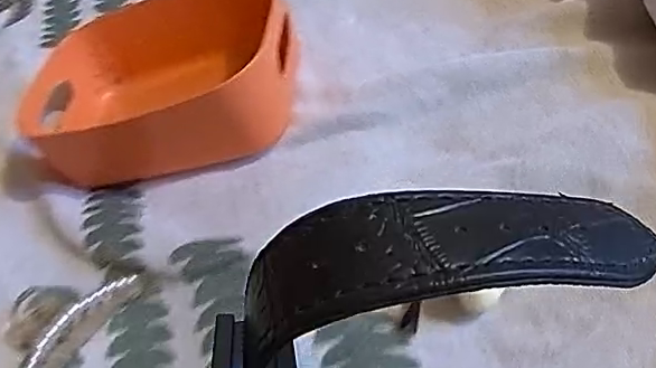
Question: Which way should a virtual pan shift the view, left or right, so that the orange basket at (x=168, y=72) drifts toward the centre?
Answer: left

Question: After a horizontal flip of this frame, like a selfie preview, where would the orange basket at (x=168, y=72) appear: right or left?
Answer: right

